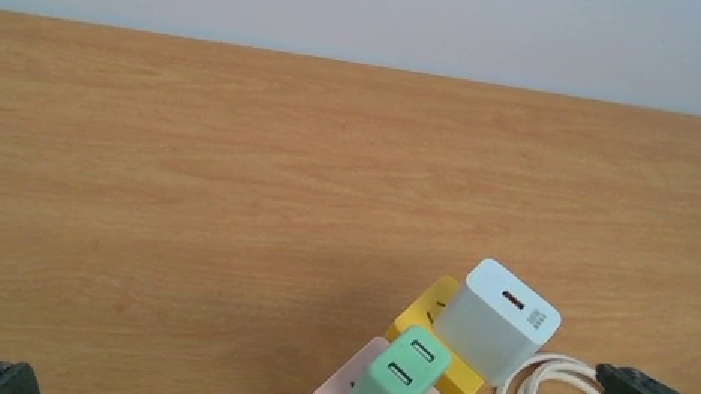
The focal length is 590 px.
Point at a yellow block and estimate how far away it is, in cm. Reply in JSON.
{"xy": [460, 382], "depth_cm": 32.2}
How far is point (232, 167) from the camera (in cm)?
50.9
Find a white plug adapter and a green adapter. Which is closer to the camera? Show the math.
White plug adapter: at (498, 322), depth ~ 30.0 cm
Green adapter: at (408, 369), depth ~ 26.9 cm
Depths: 26.9 < 30.0
Closer: green adapter
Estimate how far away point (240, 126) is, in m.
0.55
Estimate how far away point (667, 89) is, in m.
0.73
